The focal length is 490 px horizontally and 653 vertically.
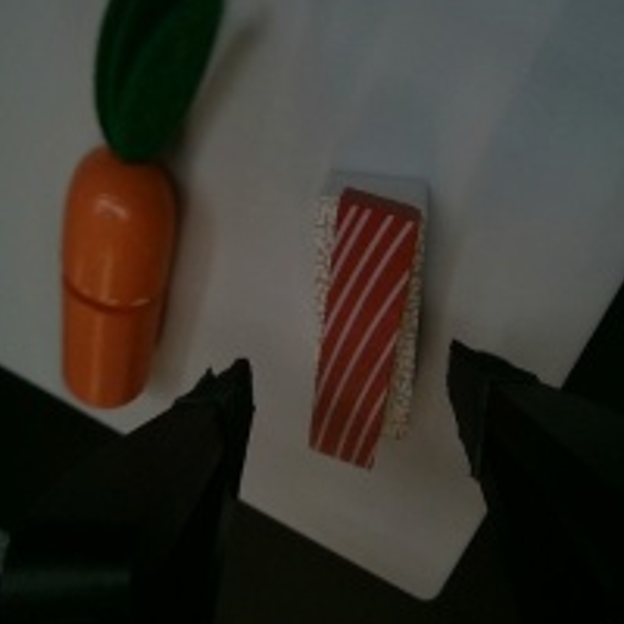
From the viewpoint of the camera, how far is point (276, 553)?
0.28 meters

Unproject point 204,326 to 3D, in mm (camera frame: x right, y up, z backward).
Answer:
(-51, -5, -233)

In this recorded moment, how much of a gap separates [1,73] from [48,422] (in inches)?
5.54

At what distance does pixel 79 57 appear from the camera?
201 millimetres

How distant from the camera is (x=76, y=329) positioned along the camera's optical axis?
0.657ft

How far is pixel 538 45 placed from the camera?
0.533 feet

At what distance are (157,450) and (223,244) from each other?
0.424 ft

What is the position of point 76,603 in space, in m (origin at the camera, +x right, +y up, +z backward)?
(-0.034, -0.032, -0.071)

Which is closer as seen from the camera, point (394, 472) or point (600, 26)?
point (600, 26)

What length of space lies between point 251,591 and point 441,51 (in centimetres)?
24.7

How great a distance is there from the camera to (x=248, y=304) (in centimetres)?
22.4

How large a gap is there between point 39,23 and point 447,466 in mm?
228

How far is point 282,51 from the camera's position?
0.598 ft

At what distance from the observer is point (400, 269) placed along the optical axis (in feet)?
0.56

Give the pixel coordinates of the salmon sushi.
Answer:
(369, 307)

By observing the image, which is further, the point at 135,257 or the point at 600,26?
the point at 135,257

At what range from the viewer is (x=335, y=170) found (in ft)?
0.63

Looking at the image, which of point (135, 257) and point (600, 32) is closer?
point (600, 32)

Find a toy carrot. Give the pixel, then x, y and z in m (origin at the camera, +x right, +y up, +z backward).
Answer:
[120, 216], at (-0.071, 0.026, -0.184)

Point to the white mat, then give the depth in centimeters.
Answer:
(547, 107), 16.8 centimeters
